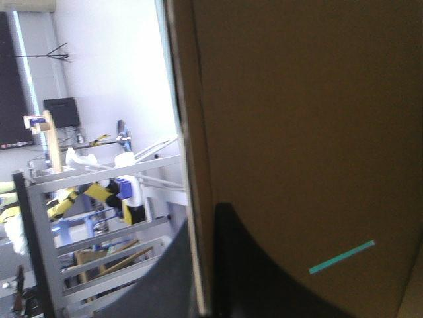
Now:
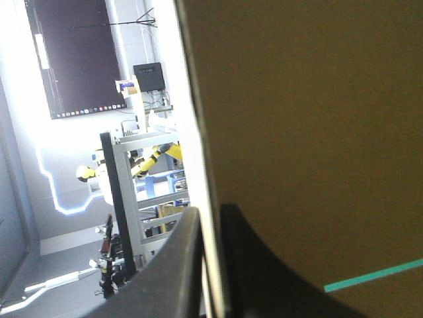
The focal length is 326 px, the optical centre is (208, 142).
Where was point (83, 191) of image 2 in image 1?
out of view
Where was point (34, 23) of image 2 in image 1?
out of view
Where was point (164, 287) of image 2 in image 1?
on the gripper
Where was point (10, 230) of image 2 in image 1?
out of view
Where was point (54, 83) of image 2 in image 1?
out of view
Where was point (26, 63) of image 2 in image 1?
out of view
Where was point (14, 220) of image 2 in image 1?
out of view
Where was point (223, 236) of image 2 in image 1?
on the gripper
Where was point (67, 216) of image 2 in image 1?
out of view
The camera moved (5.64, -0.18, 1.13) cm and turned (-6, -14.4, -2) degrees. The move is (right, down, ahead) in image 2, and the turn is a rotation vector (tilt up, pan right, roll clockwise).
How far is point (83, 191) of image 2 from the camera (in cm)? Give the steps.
In image 1: out of view, so can't triangulate
Estimated depth ~ 468.8 cm
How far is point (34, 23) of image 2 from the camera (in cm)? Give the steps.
In image 1: out of view, so can't triangulate
Estimated depth ~ 417.5 cm
